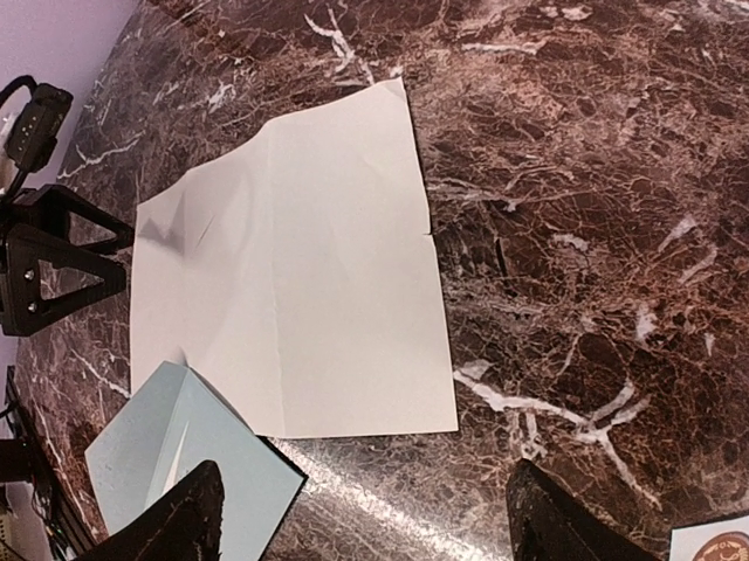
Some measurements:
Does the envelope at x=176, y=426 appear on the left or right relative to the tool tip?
left
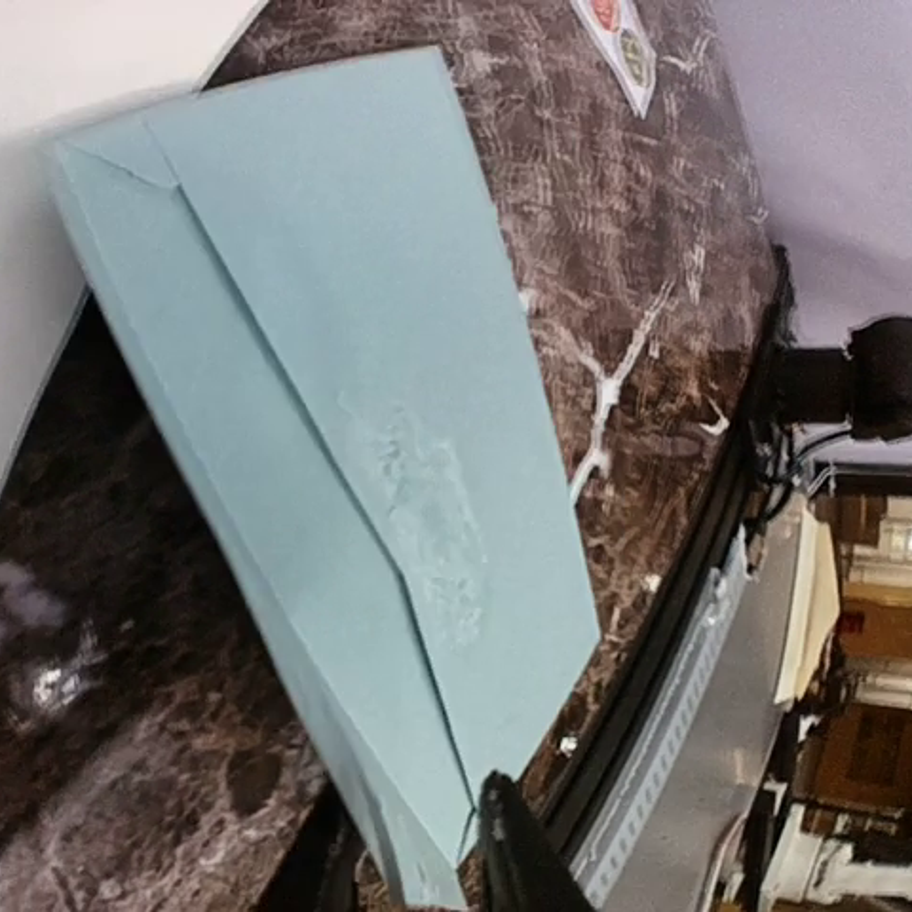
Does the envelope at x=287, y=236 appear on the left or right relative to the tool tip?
left
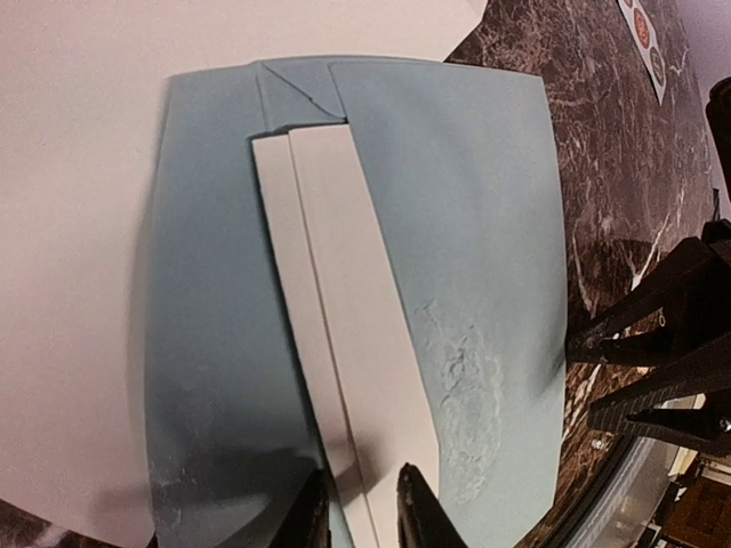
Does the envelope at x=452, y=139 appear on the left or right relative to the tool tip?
right
